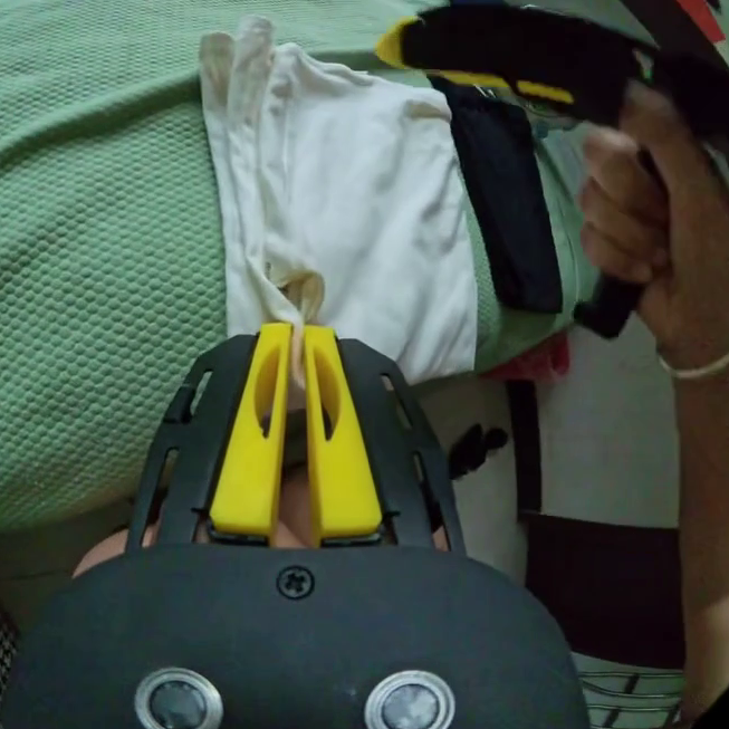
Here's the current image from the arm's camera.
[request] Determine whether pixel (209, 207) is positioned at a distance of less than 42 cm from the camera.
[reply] yes
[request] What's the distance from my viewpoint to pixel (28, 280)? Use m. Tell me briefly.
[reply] The depth of pixel (28, 280) is 0.119 m.
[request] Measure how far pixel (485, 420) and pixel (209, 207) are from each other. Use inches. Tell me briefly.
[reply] In the real scene, pixel (485, 420) and pixel (209, 207) are separated by 57.0 in, point to point.
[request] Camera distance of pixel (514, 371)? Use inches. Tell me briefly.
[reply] The distance between the lens and pixel (514, 371) is 46.6 in.
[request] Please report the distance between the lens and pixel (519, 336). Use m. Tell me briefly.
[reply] The range from the camera to pixel (519, 336) is 0.526 m.
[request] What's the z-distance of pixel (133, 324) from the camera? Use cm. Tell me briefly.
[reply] Pixel (133, 324) appears at a camera distance of 16.6 cm.
